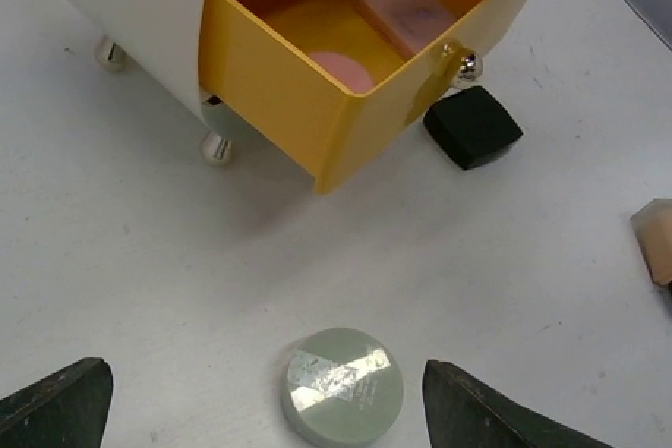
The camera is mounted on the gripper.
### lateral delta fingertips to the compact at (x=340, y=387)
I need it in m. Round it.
Should be 0.04 metres to the right.

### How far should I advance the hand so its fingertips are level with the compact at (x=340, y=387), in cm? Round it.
I'd say 11 centimetres.

